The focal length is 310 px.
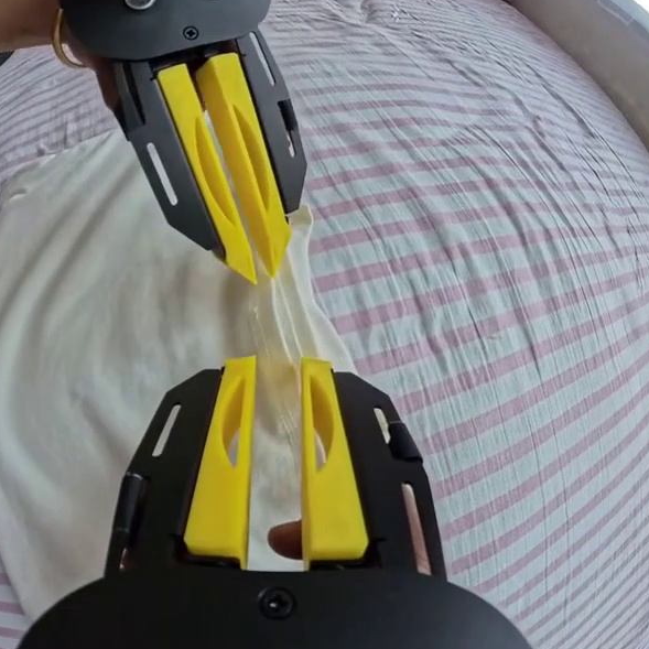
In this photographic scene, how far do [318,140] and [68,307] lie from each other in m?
0.29

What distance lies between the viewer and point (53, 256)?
0.22 metres

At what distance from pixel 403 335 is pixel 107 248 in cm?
26.3

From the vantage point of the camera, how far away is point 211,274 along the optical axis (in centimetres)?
22.0

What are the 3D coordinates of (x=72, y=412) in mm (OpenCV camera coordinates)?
(-184, 60, 170)

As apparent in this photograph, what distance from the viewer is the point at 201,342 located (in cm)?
20.2

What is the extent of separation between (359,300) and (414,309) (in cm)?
4.5

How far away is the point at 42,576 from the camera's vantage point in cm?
11.6

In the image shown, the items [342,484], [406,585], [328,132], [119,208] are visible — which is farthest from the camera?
[328,132]

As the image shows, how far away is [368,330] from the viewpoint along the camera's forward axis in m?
0.23

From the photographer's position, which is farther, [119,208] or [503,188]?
[503,188]

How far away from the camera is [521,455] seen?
21.9 centimetres

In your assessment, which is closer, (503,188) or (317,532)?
(317,532)

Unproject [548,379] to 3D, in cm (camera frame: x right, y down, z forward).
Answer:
(20.8, 4.3, 24.3)

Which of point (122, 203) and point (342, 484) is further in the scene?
point (122, 203)

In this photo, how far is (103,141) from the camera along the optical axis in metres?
0.27

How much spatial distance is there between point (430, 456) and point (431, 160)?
0.949 feet

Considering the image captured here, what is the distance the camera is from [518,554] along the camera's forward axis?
193 mm

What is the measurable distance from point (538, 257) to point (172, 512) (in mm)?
361

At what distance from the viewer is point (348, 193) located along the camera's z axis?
27.5 centimetres

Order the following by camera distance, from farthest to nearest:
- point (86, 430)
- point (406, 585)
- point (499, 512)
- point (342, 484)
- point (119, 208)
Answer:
point (119, 208) > point (499, 512) > point (86, 430) > point (342, 484) > point (406, 585)

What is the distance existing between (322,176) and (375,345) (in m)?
0.17

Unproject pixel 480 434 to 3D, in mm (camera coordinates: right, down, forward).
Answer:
(126, 82, 218)
